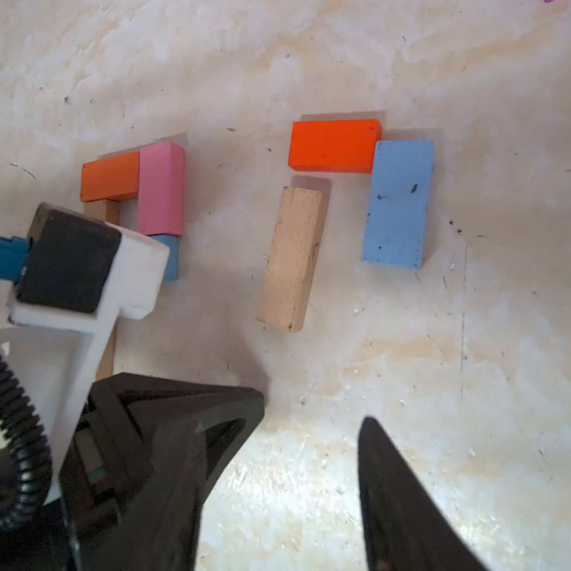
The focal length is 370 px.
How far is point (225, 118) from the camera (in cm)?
25.6
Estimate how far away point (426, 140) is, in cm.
18.5
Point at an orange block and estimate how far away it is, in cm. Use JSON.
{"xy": [333, 146], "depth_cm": 20.7}
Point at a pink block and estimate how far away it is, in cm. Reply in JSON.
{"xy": [159, 219], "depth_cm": 25.1}
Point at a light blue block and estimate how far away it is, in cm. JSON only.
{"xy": [403, 167], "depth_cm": 18.8}
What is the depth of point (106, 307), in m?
0.134
